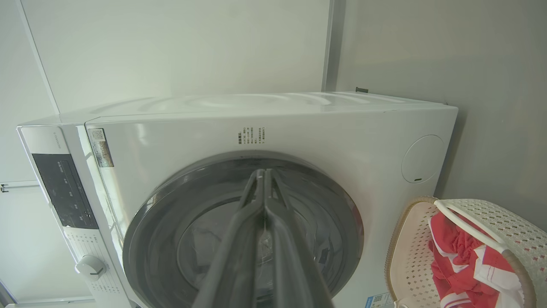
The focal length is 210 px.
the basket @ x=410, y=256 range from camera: 46.2 cm.
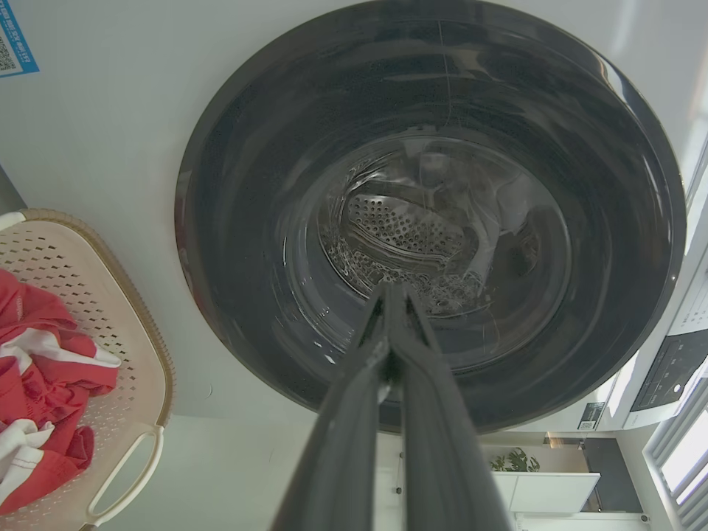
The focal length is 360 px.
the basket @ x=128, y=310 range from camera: 42.3 cm.
